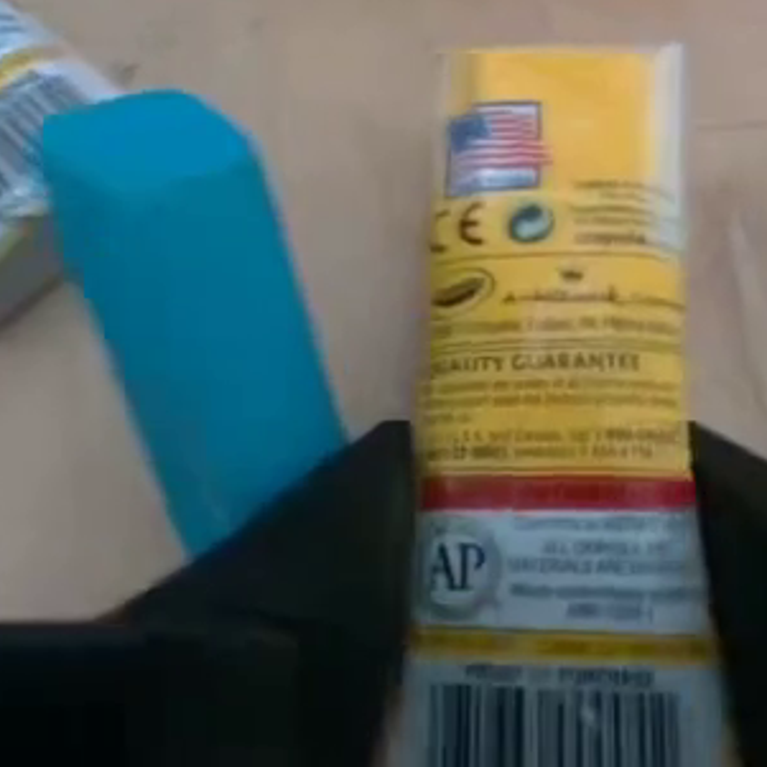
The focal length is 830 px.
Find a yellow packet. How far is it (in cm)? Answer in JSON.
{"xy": [561, 668], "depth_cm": 7.7}
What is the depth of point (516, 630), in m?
0.078
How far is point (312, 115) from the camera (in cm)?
12.1
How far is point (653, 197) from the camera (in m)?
0.091
